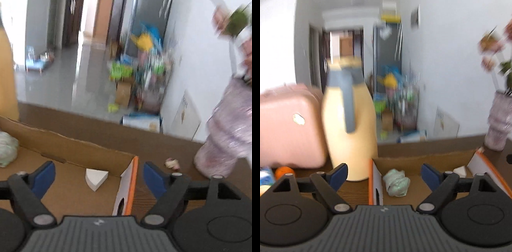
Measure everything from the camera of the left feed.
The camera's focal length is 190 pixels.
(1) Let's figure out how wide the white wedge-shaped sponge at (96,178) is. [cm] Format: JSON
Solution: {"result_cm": 3.6}
